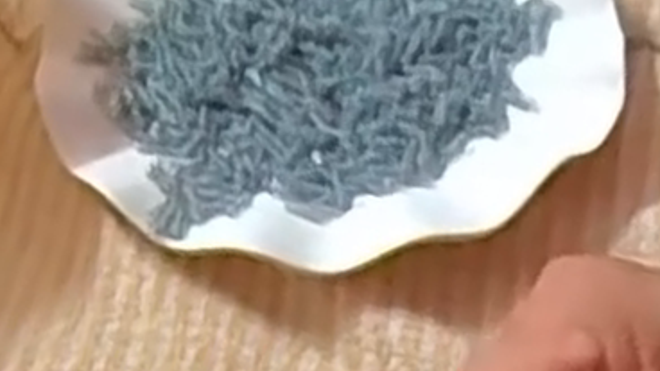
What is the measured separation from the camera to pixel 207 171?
405mm

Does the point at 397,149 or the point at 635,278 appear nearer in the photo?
the point at 635,278

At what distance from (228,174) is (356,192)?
0.039 metres

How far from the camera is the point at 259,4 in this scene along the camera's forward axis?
44.4 cm

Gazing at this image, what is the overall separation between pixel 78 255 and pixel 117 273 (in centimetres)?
1.6

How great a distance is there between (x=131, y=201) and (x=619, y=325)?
166mm

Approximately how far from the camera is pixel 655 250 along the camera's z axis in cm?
39.0

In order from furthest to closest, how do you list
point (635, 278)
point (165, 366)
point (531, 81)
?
1. point (531, 81)
2. point (165, 366)
3. point (635, 278)

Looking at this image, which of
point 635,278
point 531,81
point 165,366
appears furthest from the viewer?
point 531,81

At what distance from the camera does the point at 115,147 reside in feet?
1.356

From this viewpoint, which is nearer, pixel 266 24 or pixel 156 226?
pixel 156 226

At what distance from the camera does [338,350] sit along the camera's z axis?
38.0 centimetres

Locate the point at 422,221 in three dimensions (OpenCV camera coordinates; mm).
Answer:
(26, 10, 383)

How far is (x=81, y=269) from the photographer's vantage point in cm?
40.3

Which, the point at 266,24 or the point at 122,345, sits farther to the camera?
the point at 266,24

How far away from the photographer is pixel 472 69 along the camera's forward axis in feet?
1.392

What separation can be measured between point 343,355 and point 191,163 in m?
0.076

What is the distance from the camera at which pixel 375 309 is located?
14.99 inches

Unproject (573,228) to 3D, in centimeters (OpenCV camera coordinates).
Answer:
(7.0, 1.2, 38.9)

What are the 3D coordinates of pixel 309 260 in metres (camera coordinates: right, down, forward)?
(-0.006, 0.021, 0.377)

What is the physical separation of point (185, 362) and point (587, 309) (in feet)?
0.461

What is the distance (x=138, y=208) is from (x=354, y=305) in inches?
2.72

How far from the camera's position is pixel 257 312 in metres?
0.386
